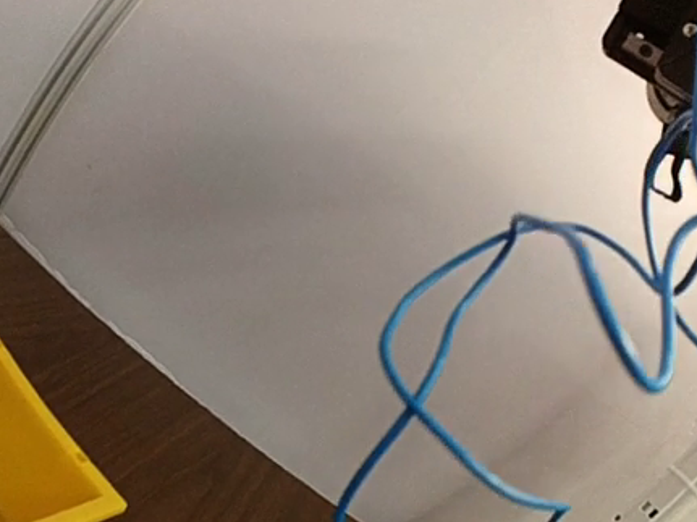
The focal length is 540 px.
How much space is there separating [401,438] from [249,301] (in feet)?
0.77

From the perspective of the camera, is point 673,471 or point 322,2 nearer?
point 673,471

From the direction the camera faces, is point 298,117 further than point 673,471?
Yes

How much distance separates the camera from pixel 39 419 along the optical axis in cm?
24.0

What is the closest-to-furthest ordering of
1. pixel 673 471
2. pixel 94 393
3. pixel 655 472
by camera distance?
pixel 673 471
pixel 94 393
pixel 655 472

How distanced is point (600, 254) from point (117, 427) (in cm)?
52.9

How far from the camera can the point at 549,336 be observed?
1.911 ft

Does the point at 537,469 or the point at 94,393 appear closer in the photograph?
the point at 94,393

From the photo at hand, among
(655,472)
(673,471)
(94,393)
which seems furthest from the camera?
(655,472)

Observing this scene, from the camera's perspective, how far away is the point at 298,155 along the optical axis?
596 millimetres

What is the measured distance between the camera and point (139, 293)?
0.61 m

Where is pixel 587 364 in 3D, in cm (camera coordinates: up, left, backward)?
(-11.6, -27.7, -58.0)

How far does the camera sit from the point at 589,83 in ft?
1.88

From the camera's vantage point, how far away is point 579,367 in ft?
1.91

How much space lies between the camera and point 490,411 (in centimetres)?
58.9

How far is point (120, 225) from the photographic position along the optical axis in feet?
2.01

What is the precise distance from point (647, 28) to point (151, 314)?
0.57m

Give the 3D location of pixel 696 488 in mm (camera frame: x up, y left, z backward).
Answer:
(-175, -278, -345)

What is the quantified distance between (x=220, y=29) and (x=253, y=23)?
0.04 meters

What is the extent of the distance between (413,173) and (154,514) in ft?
1.39

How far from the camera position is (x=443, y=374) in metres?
0.59

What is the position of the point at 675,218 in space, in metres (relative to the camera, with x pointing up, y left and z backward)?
(0.058, -0.387, -0.568)

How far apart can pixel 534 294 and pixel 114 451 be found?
17.89 inches
